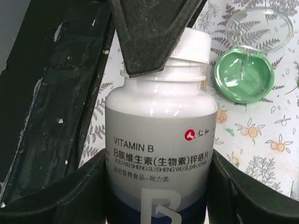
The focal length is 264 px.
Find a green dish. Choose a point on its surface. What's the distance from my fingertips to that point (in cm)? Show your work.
Where the fingertips would meet: pixel (159, 154), depth ≈ 14.9 cm
Green dish: pixel (243, 74), depth ≈ 33.4 cm
Forward = object depth − fingertip depth = 33.4 − 14.9 = 18.5 cm
Right of the fingertips ≈ 10.6 cm
Down from the fingertips ≈ -7.8 cm
Straight-line distance = √(forward² + right² + down²) = √(18.5² + 10.6² + (-7.8)²) = 22.7 cm
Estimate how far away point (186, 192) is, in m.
0.107
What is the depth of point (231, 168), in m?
0.111
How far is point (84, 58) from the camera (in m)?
0.351
